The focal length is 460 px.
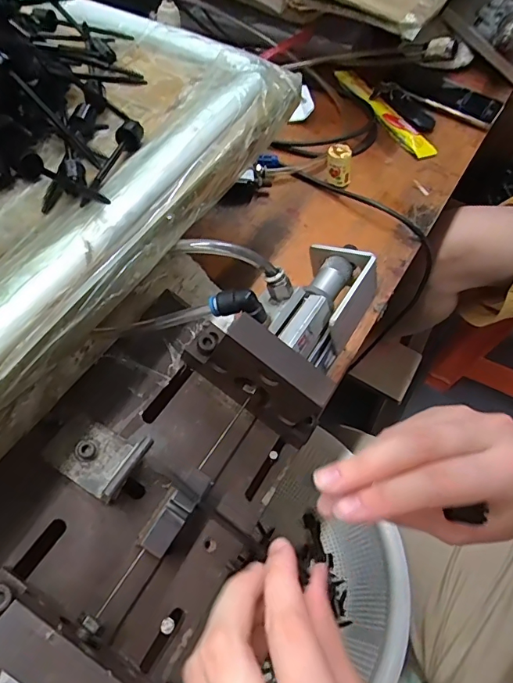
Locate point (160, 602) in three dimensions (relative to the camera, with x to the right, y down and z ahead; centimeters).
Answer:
(-5.5, 15.0, 26.1)

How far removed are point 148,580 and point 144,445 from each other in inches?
3.39

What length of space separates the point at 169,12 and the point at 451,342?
87.8 centimetres

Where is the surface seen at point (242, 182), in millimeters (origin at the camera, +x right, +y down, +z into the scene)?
(-15, -166, 476)

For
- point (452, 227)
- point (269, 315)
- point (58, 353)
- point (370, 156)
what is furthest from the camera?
point (452, 227)

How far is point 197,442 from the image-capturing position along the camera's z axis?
0.988 feet

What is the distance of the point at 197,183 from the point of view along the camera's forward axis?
0.944 ft

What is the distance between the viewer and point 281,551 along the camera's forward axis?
0.208 meters

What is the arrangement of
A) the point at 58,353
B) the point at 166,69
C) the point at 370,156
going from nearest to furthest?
the point at 58,353 < the point at 166,69 < the point at 370,156

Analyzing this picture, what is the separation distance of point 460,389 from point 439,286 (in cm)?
62.1

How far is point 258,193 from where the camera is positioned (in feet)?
1.638

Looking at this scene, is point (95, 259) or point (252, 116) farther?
point (252, 116)

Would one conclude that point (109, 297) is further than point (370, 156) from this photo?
No

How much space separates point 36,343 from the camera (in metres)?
0.214

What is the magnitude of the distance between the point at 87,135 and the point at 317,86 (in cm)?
42.3

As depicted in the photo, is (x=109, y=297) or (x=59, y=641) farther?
(x=109, y=297)

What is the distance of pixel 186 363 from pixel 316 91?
476 millimetres

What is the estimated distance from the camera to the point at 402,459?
208 millimetres

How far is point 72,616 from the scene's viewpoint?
24.2 cm

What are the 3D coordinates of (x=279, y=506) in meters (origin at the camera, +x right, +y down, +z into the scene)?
(0.030, 0.215, 0.591)

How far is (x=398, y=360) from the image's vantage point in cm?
109.2

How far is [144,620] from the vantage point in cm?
25.4

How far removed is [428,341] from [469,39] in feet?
2.054
